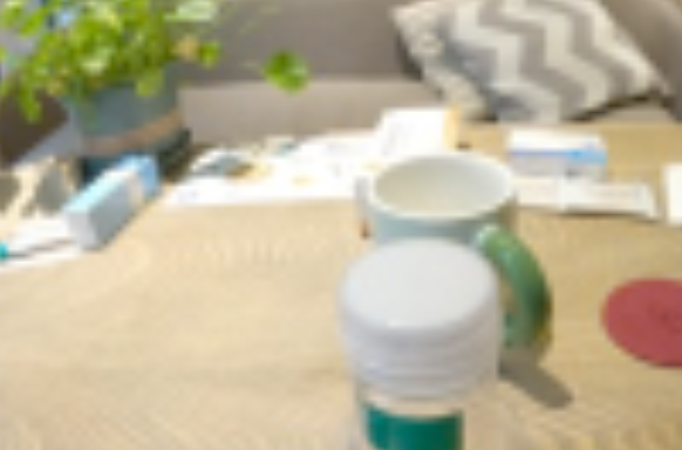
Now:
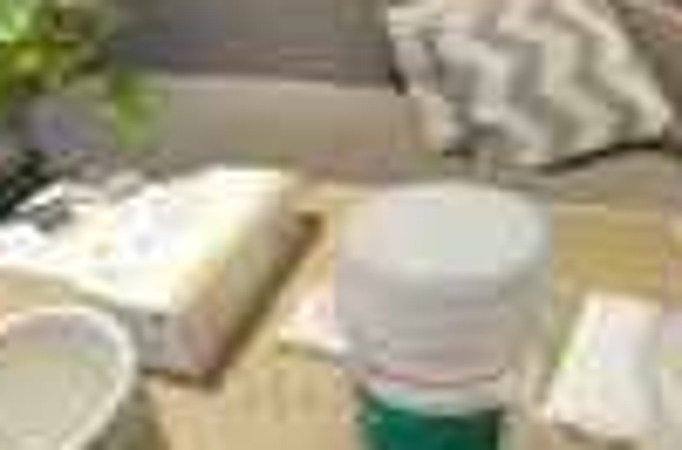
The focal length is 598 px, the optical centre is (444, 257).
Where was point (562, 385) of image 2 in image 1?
[674, 208]
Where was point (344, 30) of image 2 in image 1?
[357, 31]
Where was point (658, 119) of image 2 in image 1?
[644, 77]
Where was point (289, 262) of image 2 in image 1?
hidden
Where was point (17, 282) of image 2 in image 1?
[236, 211]
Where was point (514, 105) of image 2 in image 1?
[527, 77]
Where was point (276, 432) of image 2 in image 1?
hidden
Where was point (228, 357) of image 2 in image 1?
hidden
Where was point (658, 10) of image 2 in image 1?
out of view
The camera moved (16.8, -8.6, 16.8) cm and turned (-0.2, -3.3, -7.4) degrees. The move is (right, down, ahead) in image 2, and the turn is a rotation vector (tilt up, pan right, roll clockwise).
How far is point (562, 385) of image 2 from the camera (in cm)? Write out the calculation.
Match in image 1: (674, 208)
Lens distortion: too large to triangulate
Depth: about 31.3 cm
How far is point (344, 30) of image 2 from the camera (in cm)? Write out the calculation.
Match in image 1: (357, 31)
Lens distortion: too large to triangulate
Depth: about 130.1 cm
